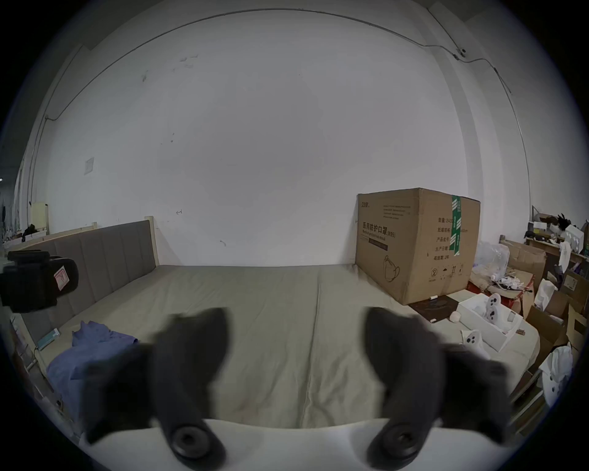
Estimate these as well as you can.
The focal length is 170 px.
[INFO] distance from camera to the surface at (175,292): 70.9 centimetres.
[INFO] straight-line distance the surface at (309,348) to the surface at (358,334): 17.1 centimetres.
[INFO] the surface at (332,308) depth from viewpoint: 65.1 centimetres.
[INFO] distance from camera to the surface at (446,271): 60.9 centimetres.
[INFO] the surface at (358,334) distance to camera: 48.5 centimetres.
[INFO] the surface at (291,166) / the surface at (175,292) distance: 100.7 centimetres.
[INFO] more remote of the surface at (291,166) and the surface at (309,348): The surface at (291,166).
[INFO] the surface at (248,100) camera depth: 96.2 centimetres.
